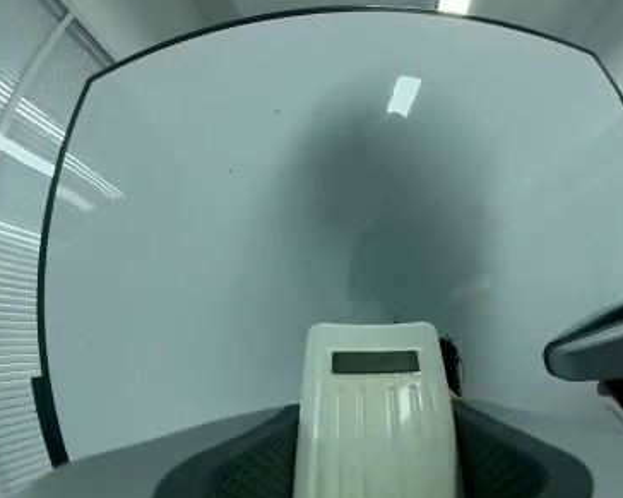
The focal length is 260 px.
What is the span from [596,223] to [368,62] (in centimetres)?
44.2

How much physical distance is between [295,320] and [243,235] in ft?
0.375

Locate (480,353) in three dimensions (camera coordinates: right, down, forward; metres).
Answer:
(0.188, 0.117, 0.235)

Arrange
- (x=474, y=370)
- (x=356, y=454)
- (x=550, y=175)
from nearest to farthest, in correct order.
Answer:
1. (x=356, y=454)
2. (x=474, y=370)
3. (x=550, y=175)

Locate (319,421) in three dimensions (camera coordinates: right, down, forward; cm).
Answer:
(0.0, 5.4, 7.1)

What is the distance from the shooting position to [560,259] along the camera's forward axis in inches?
9.82

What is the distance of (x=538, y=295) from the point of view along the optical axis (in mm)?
242

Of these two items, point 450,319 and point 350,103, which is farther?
point 350,103

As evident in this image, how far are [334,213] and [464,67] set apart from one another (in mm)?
360

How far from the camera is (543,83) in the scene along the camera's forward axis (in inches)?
13.32

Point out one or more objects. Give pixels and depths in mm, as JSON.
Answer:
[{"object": "whiteboard", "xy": [247, 194], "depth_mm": 318}, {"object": "eraser", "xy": [375, 485], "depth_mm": 59}]

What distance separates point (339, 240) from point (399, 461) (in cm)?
24.1

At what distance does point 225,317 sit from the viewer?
28.1 centimetres

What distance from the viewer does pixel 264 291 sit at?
0.283 m

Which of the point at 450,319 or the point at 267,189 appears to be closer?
the point at 450,319

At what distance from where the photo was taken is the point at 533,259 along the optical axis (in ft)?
0.838

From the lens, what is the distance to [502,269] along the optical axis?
25.8cm

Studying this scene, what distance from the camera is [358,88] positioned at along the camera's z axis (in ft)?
1.153
